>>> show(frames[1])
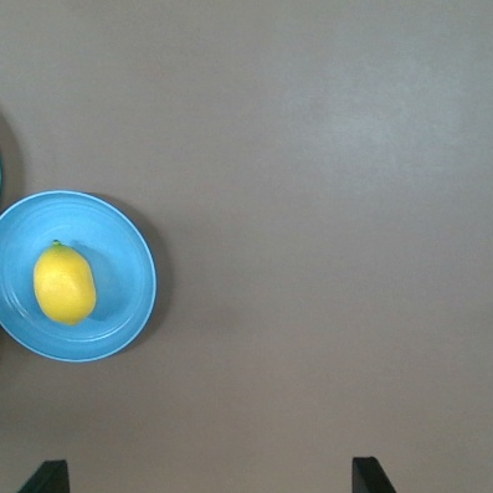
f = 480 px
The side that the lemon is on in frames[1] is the left.
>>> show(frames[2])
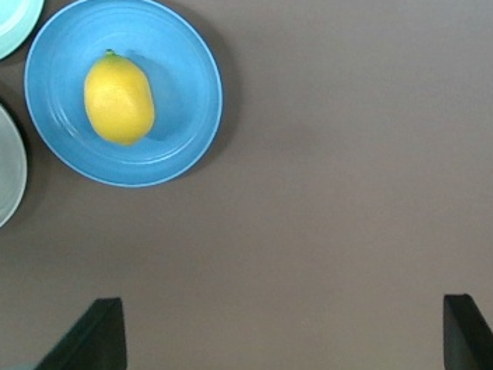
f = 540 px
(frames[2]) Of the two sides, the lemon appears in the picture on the left.
